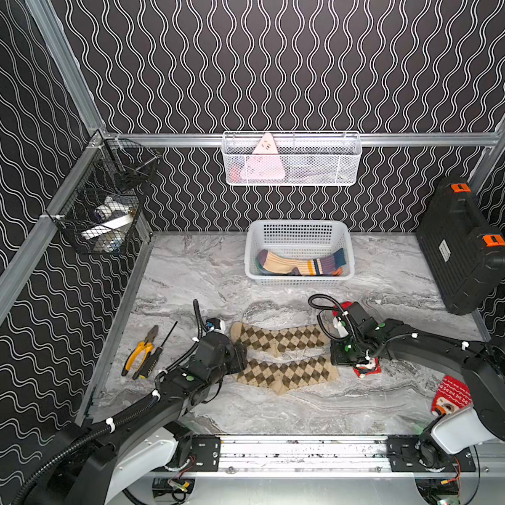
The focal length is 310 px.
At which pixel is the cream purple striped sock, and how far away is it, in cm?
(267, 261), 110.4 cm
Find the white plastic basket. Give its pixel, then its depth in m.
(284, 253), 1.158 m
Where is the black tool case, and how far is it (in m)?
(457, 251), 0.935 m
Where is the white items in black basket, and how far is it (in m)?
(109, 232), 0.744 m
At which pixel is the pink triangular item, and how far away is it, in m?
(265, 163), 0.878 m
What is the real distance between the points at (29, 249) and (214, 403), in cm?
56.5
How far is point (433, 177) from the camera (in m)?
1.073
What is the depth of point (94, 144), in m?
0.910
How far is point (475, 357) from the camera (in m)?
0.487
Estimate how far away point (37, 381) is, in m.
0.709
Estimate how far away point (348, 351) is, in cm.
78.2
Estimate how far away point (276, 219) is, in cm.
122.0
